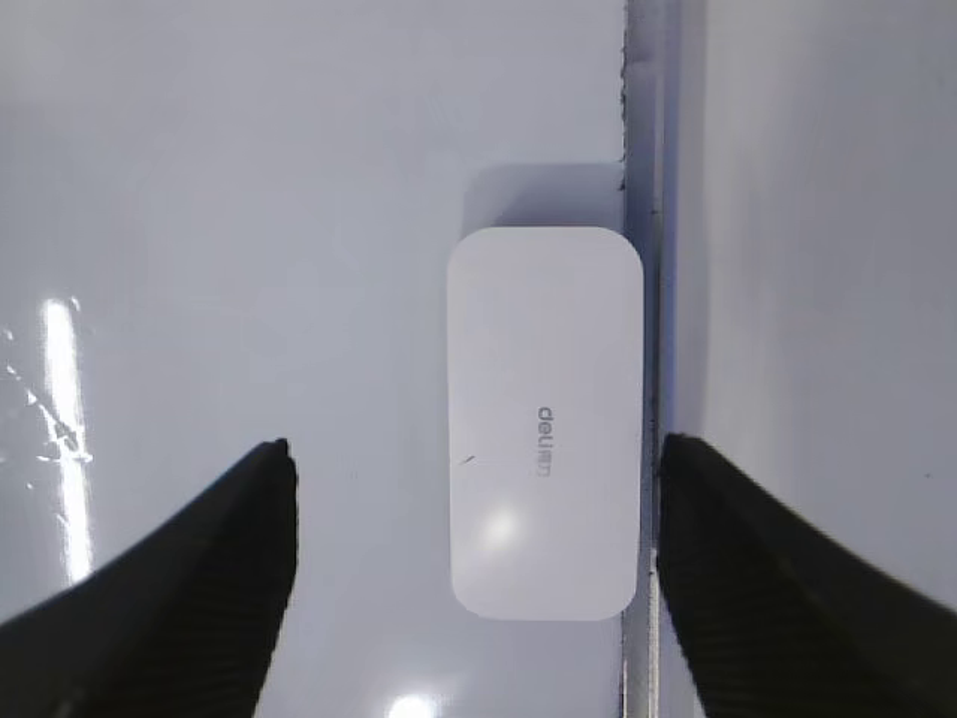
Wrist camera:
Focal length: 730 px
The forward distance from the fingertips along the gripper's axis to the eraser seen at (548, 421) is 10 cm.
The eraser seen at (548, 421) lies to the gripper's right.
